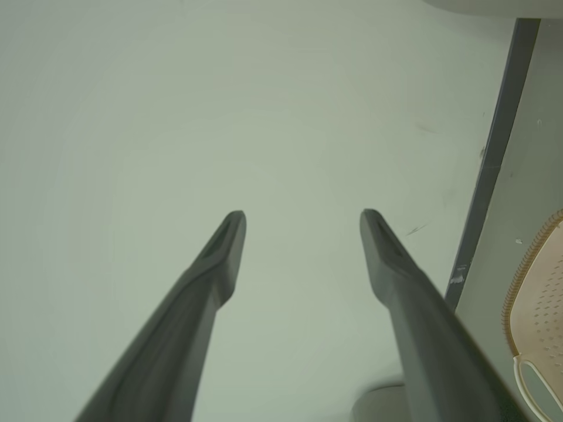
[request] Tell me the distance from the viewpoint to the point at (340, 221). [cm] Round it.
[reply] That's 68 cm.
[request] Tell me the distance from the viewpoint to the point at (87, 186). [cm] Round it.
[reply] That's 57 cm.
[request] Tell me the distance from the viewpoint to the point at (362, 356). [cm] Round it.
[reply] That's 102 cm.
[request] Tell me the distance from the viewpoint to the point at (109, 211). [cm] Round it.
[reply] That's 60 cm.
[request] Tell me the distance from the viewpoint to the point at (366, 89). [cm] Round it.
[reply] That's 51 cm.
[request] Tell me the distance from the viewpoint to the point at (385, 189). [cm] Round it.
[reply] That's 64 cm.
